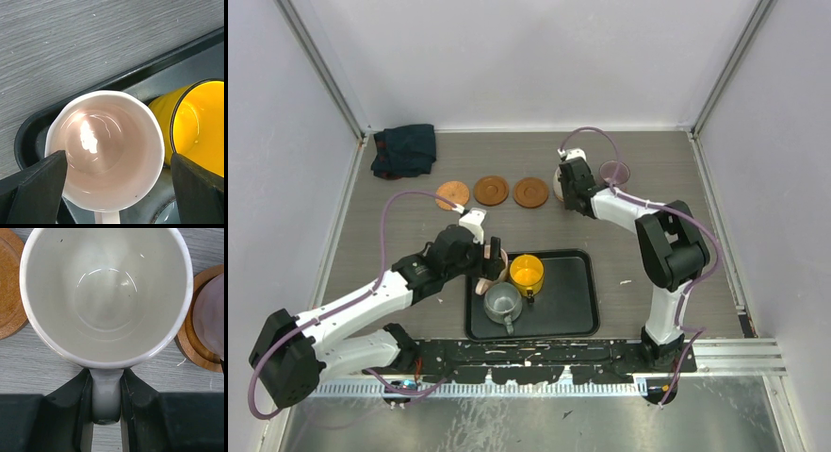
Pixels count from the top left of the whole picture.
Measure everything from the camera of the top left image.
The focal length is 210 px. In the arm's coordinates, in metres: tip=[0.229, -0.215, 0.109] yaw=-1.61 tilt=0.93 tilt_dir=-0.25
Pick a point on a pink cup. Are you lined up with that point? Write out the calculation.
Pink cup: at (107, 149)
Where the gripper would land, going straight down: (102, 150)
Offset right in the image ≈ 0.005 m
Offset up in the image ≈ 0.000 m
Image right, in the arm's axes = (cos(yaw), sin(yaw)) = (cos(-1.61), sin(-1.61)) = (-0.039, -0.999)
Image up, in the arm's axes = (-sin(yaw), cos(yaw)) = (0.999, -0.039)
Move = offset right * image right + offset up * image up = 0.005 * (-0.039, -0.999) + 0.000 * (0.999, -0.039) = (0.000, -0.005) m
Goal = tip + move = (0.229, -0.215) + (0.000, -0.005) = (0.229, -0.220) m
Distance to move = sqrt(0.000^2 + (-0.005)^2) = 0.005 m
Lined up (within 0.02 m)? 0.005 < 0.02, so yes
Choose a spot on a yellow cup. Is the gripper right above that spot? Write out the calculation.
Yellow cup: at (213, 127)
Where the gripper would land, going straight down: (102, 150)
Offset right in the image ≈ 0.126 m
Offset up in the image ≈ 0.023 m
Image right, in the arm's axes = (cos(yaw), sin(yaw)) = (cos(-1.61), sin(-1.61)) = (-0.039, -0.999)
Image up, in the arm's axes = (-sin(yaw), cos(yaw)) = (0.999, -0.039)
Move = offset right * image right + offset up * image up = 0.126 * (-0.039, -0.999) + 0.023 * (0.999, -0.039) = (0.018, -0.127) m
Goal = tip + move = (0.229, -0.215) + (0.018, -0.127) = (0.247, -0.342) m
Distance to move = sqrt(0.018^2 + (-0.127)^2) = 0.128 m
Lined up (within 0.02 m)? 0.128 >= 0.02, so no
